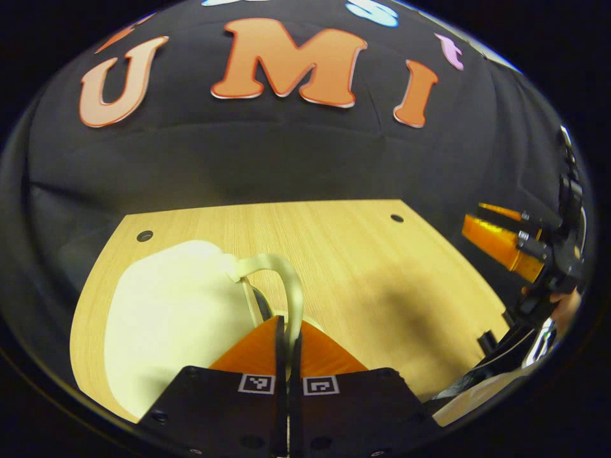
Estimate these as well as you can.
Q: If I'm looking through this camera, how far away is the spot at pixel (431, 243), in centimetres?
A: 59.1 cm
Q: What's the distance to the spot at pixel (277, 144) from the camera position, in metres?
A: 0.515 m
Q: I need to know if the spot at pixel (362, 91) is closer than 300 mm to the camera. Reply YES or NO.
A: NO
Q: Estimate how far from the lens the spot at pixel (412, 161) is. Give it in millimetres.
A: 637 mm
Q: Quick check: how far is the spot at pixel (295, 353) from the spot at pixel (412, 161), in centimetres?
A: 76.5 cm
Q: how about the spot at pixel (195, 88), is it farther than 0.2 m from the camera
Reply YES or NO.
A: YES
